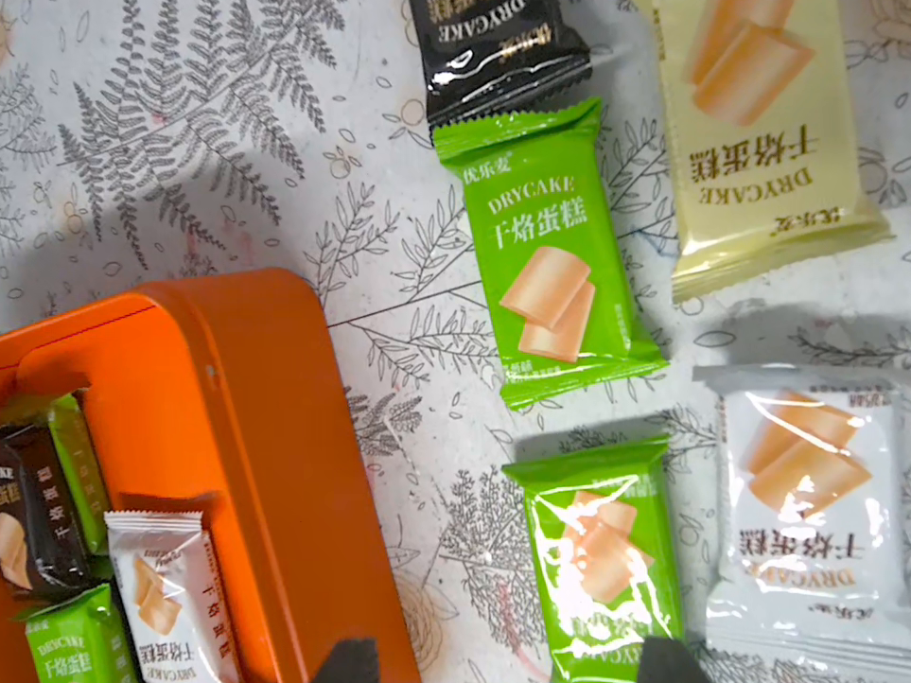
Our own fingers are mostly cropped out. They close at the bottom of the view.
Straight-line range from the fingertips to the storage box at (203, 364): 13 centimetres.
